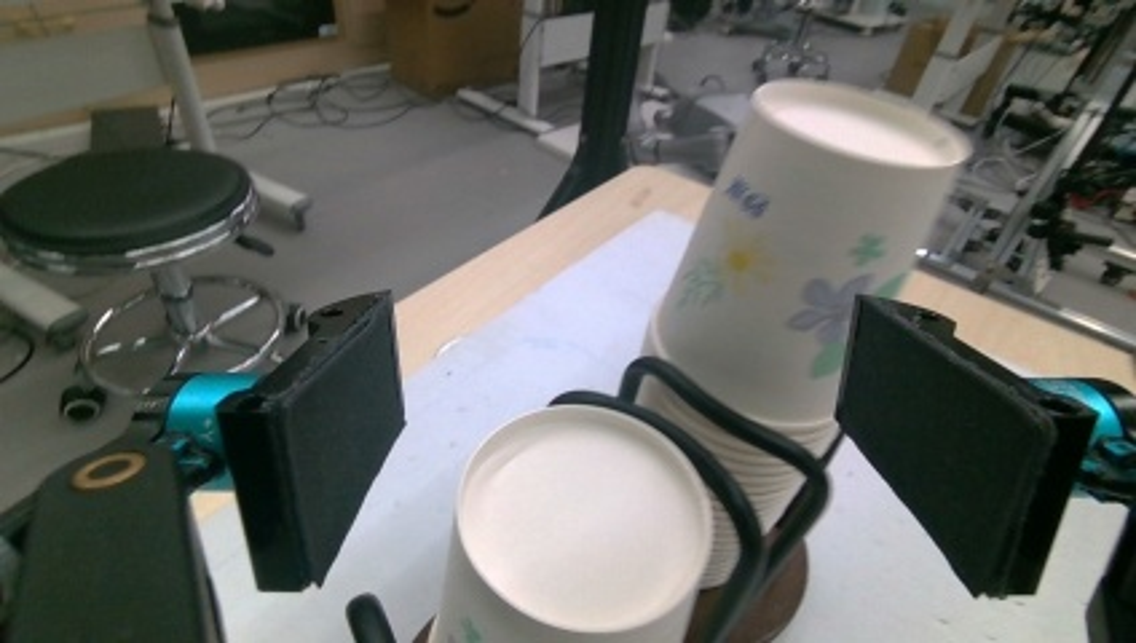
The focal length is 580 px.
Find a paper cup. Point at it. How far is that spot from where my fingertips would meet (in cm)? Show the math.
Where the fingertips would meet: pixel (621, 353), depth ≈ 11.2 cm
Paper cup: pixel (582, 526), depth ≈ 12.5 cm
Ahead = object depth - fingertip depth = 12.5 - 11.2 = 1.3 cm
Right of the fingertips ≈ -0.7 cm
Down from the fingertips ≈ 3.8 cm
Distance = √(ahead² + right² + down²) = √(1.3² + (-0.7)² + 3.8²) = 4.1 cm
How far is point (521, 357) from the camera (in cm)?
36.5
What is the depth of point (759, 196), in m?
0.143
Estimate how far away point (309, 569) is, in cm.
7.3
